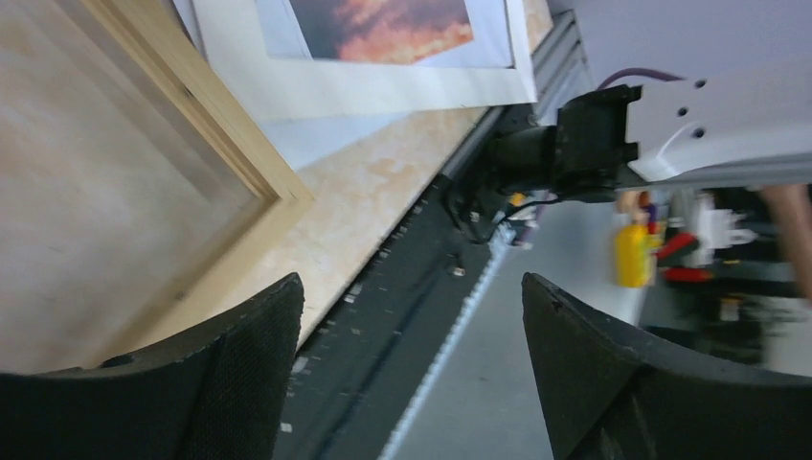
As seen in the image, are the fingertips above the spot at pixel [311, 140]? no
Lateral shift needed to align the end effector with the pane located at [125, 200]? 142 millimeters to the left
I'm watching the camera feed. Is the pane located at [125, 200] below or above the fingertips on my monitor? above
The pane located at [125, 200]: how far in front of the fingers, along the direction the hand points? 60 millimeters
